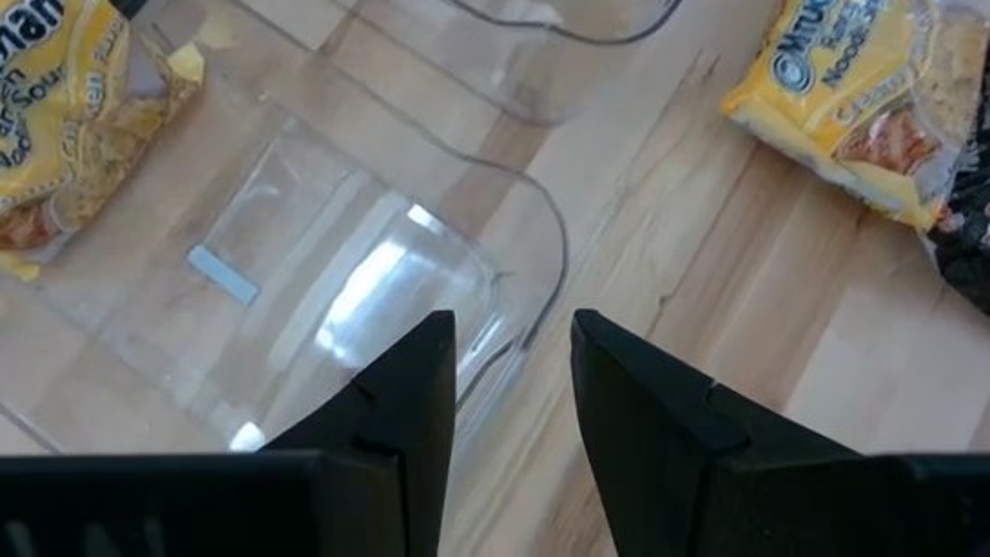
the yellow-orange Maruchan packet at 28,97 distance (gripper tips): 0.224 m
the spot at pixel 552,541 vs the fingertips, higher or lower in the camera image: lower
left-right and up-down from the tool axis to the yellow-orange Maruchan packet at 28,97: left: 0.178 m, up: 0.029 m
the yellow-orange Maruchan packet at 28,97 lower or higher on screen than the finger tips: higher
